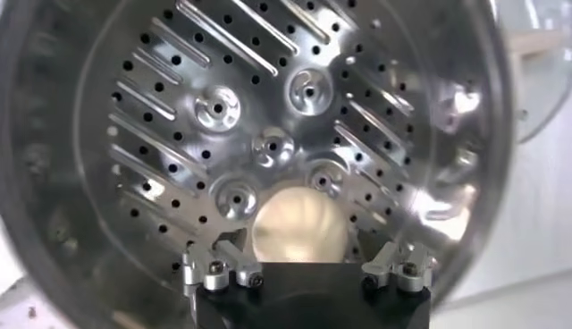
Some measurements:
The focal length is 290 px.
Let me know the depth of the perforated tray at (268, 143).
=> 22.8 cm.
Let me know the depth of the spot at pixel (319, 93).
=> 23.2 cm.
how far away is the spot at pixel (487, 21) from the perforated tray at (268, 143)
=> 16.1 cm.
